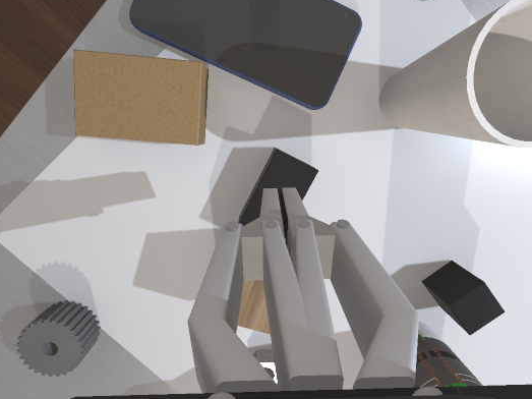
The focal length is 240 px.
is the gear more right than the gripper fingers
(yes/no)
No.
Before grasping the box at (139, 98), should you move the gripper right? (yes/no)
No.
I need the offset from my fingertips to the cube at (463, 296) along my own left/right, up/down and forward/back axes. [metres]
0.146 to the right, 0.093 down and 0.021 forward
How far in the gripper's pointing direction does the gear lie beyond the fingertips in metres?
0.021
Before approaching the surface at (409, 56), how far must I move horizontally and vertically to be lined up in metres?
0.109 to the right and 0.082 up
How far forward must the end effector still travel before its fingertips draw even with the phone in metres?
0.085
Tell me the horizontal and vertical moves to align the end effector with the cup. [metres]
0.135 to the right and 0.065 up
